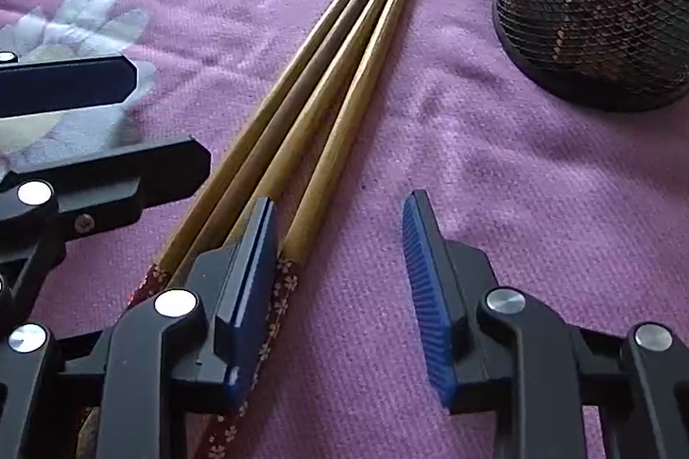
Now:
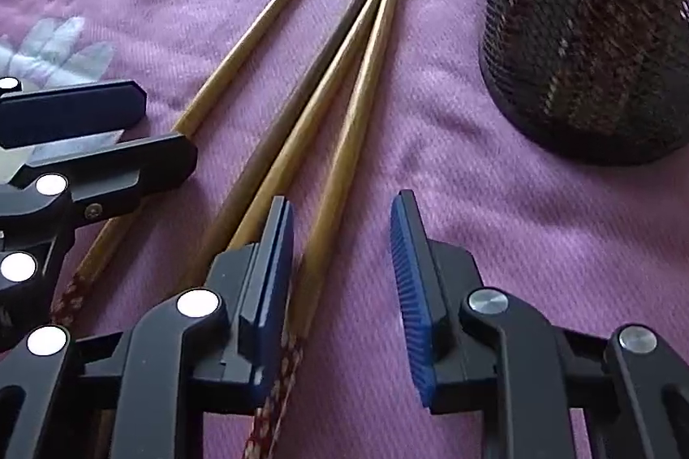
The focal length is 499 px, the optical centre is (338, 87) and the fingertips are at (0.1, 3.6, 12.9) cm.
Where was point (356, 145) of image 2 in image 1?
[365, 93]
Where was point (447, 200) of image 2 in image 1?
[465, 139]
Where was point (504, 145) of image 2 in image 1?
[517, 91]
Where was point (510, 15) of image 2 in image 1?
out of view
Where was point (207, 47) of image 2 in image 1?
[239, 11]
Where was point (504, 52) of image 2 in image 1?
[515, 6]
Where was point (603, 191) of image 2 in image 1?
[610, 132]
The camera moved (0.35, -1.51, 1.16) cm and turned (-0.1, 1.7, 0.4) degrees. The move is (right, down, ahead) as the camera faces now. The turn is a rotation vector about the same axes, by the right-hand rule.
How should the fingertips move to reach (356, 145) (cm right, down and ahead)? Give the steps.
Match in image 1: (365, 93)
Lens distortion: small
Corrected for the turn = (365, 93) rotated by (0.1, -1.7, -0.4) degrees = (350, 92)
Parallax in y = 92 - 145 = -53 px
Pixels from centre = 92 - 87 = 5 px
Depth = (focal length * move down - pixels from centre * move ahead) / parallax = (499 * (-1.51) - 5 * 1.16) / (-53) = (-753.49 - 5.8) / (-53) = -759.29 / (-53) = 14.3 cm
Right of the camera = (x - centre x) * depth / focal length = (356 - 338) * 14.3 / 499 = 0.5 cm
Down from the camera = (y - centre y) * depth / focal length = (145 - 87) * 14.3 / 499 = 1.7 cm
Offset = (right, down, depth) - fingertips = (0.5, 1.7, 14.3) - (0.1, 3.6, 12.9) = (0.4, -1.9, 1.4) cm
Is that point where the fingertips would close? no
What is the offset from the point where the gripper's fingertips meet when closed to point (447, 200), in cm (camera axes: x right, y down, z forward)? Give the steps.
Match in image 1: (465, 139)
Lens distortion: small
Corrected for the turn = (465, 139) rotated by (0.1, -1.7, -0.4) degrees = (450, 137)
Parallax in y = 137 - 200 = -63 px
Pixels from centre = 137 - 87 = 50 px
Depth = (focal length * move down - pixels from centre * move ahead) / parallax = (499 * (-1.51) - 50 * 1.16) / (-63) = (-753.49 - 58) / (-63) = -811.49 / (-63) = 12.9 cm
Right of the camera = (x - centre x) * depth / focal length = (447 - 338) * 12.9 / 499 = 2.8 cm
Down from the camera = (y - centre y) * depth / focal length = (200 - 87) * 12.9 / 499 = 2.9 cm
Offset = (right, down, depth) - fingertips = (2.8, 2.9, 12.9) - (0.1, 3.6, 12.9) = (2.7, -0.7, 0.0) cm
Is that point where the fingertips would close? maybe
